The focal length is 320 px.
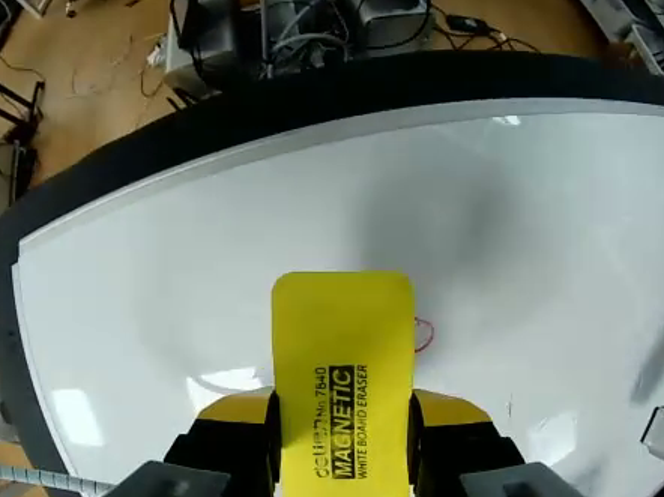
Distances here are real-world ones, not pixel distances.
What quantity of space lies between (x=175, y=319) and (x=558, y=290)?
0.961ft

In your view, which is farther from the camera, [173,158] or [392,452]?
[173,158]

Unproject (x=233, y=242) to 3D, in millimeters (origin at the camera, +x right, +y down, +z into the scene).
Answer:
(-68, -4, 211)

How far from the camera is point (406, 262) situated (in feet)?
0.679

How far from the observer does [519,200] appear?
0.209 m

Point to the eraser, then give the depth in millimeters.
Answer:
[340, 392], 92 millimeters

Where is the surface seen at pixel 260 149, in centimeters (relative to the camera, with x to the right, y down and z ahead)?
(-5.2, -7.1, 21.7)

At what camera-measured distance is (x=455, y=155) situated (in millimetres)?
213

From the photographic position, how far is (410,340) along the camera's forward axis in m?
0.097

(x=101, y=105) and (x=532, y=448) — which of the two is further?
(x=101, y=105)

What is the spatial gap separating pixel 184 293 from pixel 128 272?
55 mm

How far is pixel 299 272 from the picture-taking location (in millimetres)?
100

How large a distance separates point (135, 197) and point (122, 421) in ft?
0.625

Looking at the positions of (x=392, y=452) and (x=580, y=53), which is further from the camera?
(x=580, y=53)

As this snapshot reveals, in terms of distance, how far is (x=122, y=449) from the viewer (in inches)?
7.70

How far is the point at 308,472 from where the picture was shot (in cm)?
8.6

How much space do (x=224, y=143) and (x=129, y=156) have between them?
0.301 feet

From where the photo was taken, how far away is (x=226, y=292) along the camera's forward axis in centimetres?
20.8
